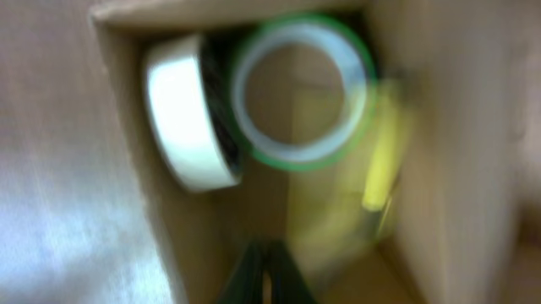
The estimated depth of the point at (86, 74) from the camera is 20.9 centimetres.
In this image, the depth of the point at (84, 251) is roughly 24.0 centimetres.
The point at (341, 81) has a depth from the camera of 20.3 centimetres.
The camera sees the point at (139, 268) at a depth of 24.3 centimetres.
